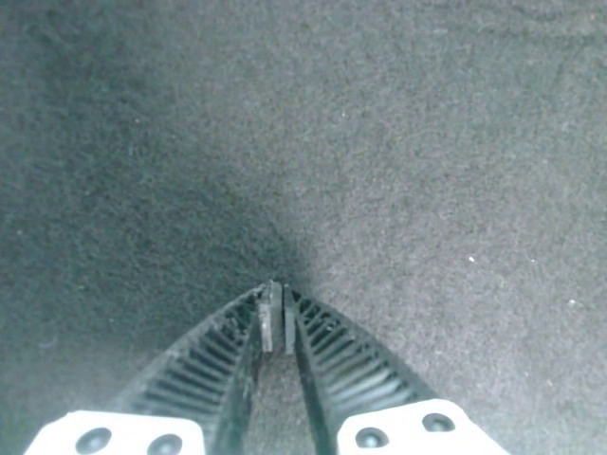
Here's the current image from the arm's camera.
Operator: Estimate depth: the spot at 373,146. (in millimetres)
Robot: 149 mm
Operator: If I'm looking through this camera, how far away is the spot at 225,95, in millimetres?
Robot: 143 mm
Operator: Seen from the camera, which is farther off, the spot at 355,434 or the spot at 375,52?
Robot: the spot at 375,52
Operator: So how far away from us is the spot at 422,143 in this picture, in millimetres?
Robot: 151 mm
Operator: Please tell me the depth of the spot at 112,375 as seen from the camera. (in millimetres)
Robot: 139 mm
Operator: the spot at 478,395 further than 200 mm from cam
(yes/no)
Robot: no
Operator: how far apart the spot at 112,375 and the spot at 375,52
(in millimetres)
Robot: 136 mm
